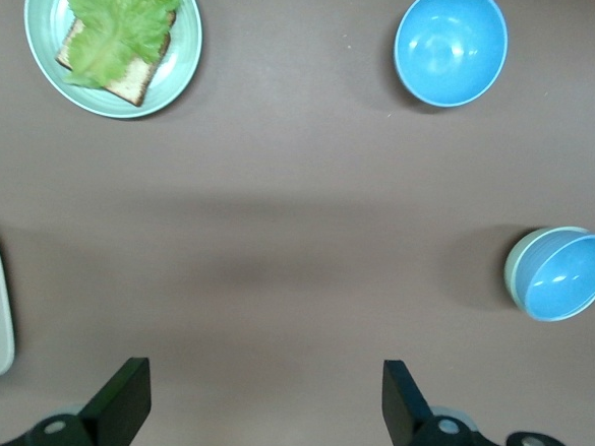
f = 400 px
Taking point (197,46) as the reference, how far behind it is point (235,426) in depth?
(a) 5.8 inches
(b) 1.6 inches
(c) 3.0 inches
(a) 5.8 inches
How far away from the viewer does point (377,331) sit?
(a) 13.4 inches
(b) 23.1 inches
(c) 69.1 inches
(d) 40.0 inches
(b) 23.1 inches
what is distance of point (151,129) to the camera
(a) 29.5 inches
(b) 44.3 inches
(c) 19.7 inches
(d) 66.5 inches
(c) 19.7 inches
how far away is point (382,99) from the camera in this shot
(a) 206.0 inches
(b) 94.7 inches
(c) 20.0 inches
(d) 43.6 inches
(c) 20.0 inches
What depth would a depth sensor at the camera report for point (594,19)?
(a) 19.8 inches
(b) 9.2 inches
(a) 19.8 inches
